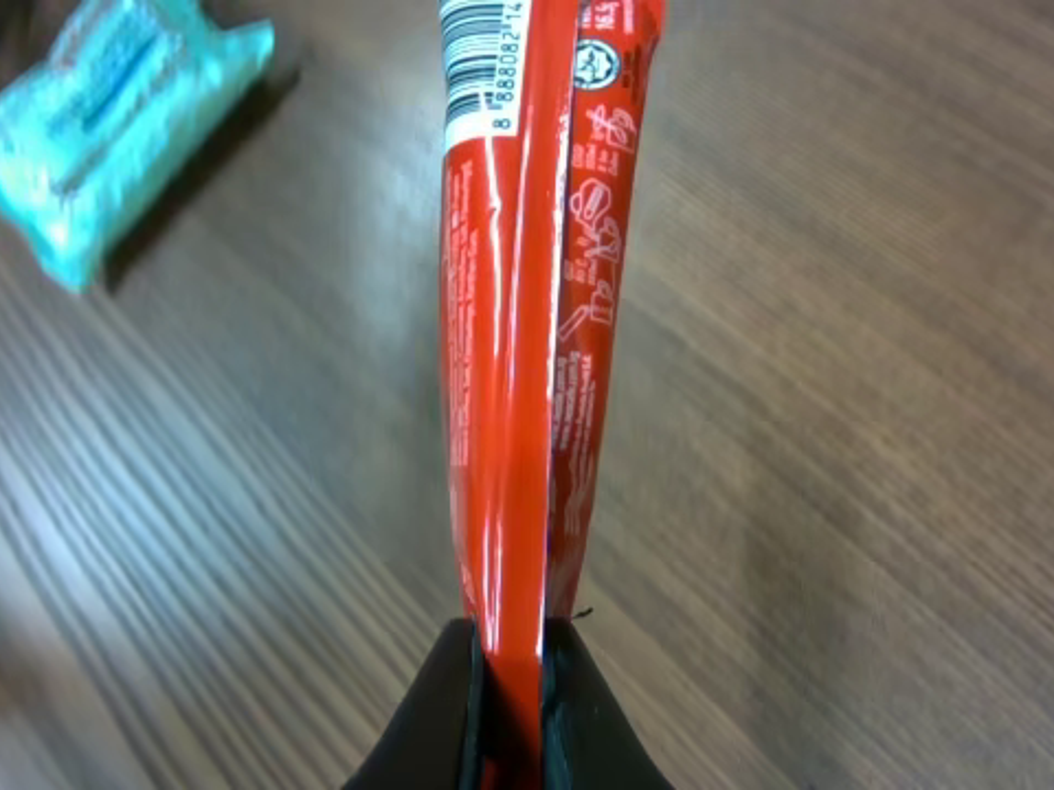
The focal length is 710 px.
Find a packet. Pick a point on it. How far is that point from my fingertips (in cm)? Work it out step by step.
Where the fingertips would meet: at (512, 654), depth ≈ 9.5 cm
Packet: at (84, 139), depth ≈ 27.0 cm
Forward = object depth - fingertip depth = 27.0 - 9.5 = 17.5 cm
Right of the fingertips ≈ -16.4 cm
Down from the fingertips ≈ -13.2 cm
Straight-line distance = √(forward² + right² + down²) = √(17.5² + (-16.4)² + (-13.2)²) = 27.4 cm
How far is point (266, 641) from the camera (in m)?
0.251
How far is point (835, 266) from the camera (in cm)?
22.8
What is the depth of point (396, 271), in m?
0.263
